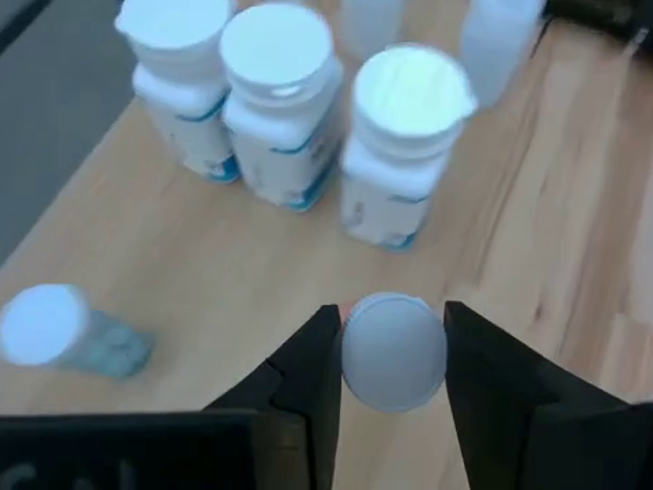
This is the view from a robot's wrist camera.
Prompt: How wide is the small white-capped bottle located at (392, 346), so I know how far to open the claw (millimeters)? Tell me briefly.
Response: The estimated width of the small white-capped bottle located at (392, 346) is 23mm.

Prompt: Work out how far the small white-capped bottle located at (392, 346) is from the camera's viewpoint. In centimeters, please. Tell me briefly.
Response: Looking through the camera, the small white-capped bottle located at (392, 346) is about 9cm away.

